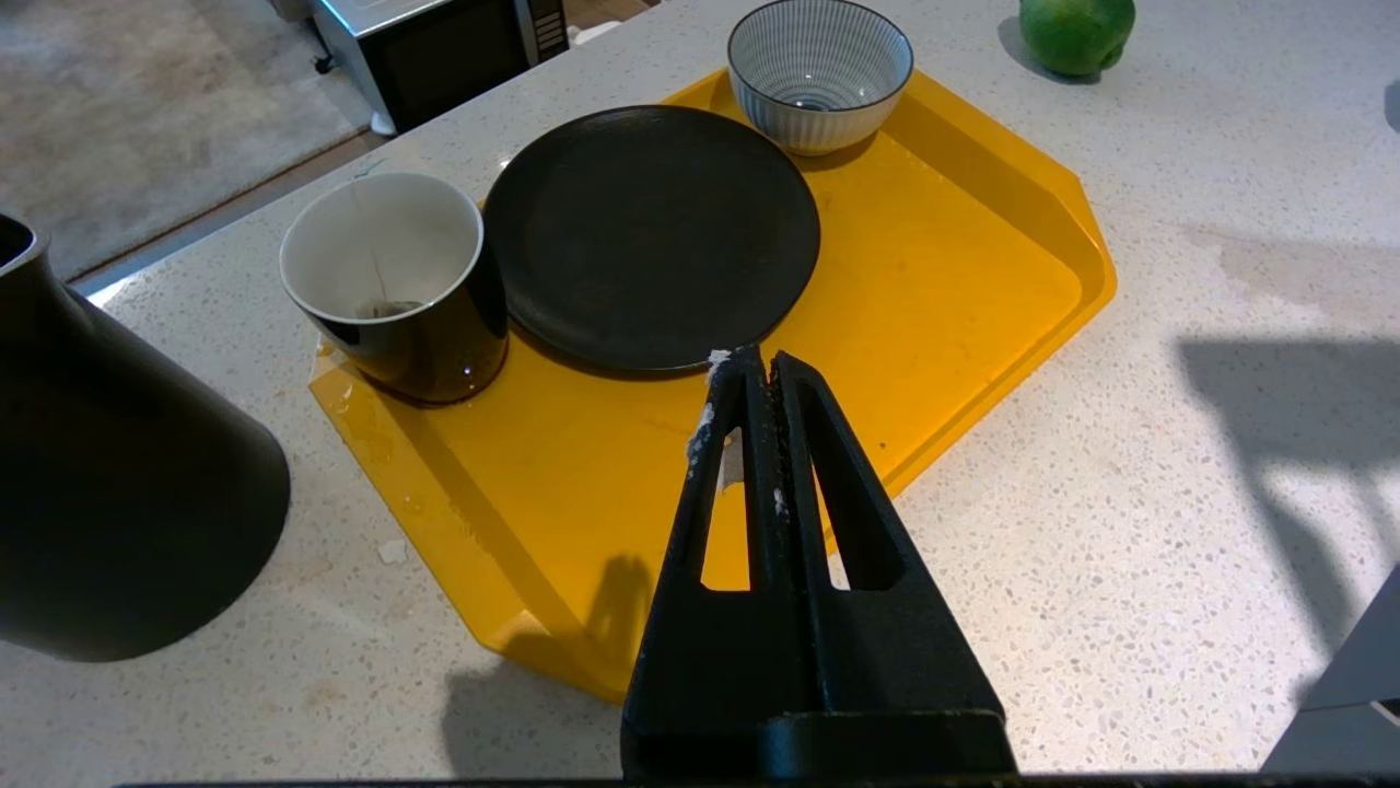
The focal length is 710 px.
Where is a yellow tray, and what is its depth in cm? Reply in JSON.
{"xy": [527, 477], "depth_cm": 37.0}
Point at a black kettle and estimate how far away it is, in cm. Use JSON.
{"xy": [143, 468], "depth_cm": 27.8}
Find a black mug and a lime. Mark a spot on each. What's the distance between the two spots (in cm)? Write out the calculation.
Black mug: at (391, 275), depth ≈ 37.6 cm
Lime: at (1091, 42), depth ≈ 49.8 cm
Offset in the image plane ≈ 48.0 cm
Depth offset = 49.8 − 37.6 = 12.2 cm
Total distance = √(offset in the image plane² + depth offset²) = √(48.0² + 12.2²) = 49.5 cm
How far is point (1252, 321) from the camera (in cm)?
42.4
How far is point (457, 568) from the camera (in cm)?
32.0
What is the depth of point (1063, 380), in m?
0.40
